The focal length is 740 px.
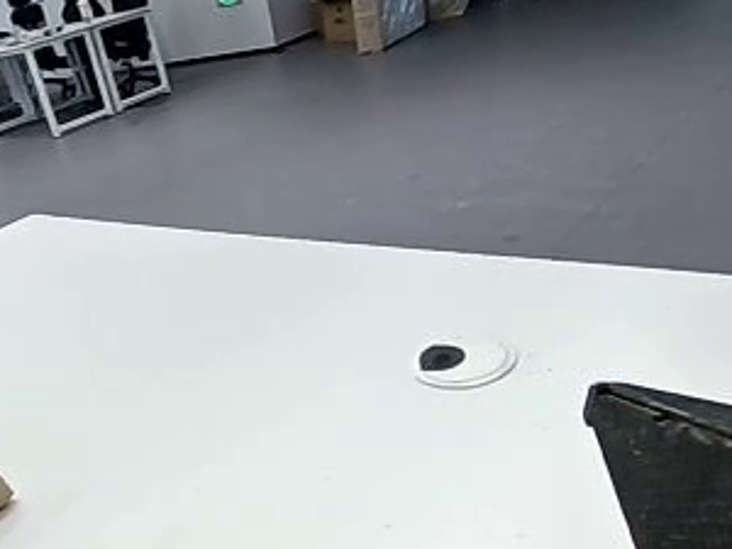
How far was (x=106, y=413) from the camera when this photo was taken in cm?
45.5

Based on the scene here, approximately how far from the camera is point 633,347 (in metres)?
0.43

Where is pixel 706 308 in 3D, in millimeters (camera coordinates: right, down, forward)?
(186, 22, 457)

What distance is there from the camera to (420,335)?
19.02 inches

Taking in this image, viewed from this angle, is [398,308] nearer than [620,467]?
No

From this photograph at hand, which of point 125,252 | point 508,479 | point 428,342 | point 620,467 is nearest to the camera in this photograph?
point 620,467

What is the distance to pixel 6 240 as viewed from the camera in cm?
86.1

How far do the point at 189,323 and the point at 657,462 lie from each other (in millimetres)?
499

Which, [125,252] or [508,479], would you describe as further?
[125,252]

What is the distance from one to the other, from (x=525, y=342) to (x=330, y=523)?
6.99 inches

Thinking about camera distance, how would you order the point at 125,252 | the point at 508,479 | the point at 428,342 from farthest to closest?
the point at 125,252, the point at 428,342, the point at 508,479

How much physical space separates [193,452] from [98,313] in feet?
0.84

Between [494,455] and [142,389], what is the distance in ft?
0.78

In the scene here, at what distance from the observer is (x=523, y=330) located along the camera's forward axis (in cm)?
46.8

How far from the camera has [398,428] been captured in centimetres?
39.6

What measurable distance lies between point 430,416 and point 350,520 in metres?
0.09

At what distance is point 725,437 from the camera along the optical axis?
0.253 feet

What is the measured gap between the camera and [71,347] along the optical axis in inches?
21.79

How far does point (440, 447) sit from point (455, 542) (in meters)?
0.07

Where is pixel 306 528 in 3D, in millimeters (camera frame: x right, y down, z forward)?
(-27, 118, 334)

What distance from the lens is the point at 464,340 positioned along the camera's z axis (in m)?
0.47

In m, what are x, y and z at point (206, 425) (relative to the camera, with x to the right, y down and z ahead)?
(-0.093, 0.089, 0.425)
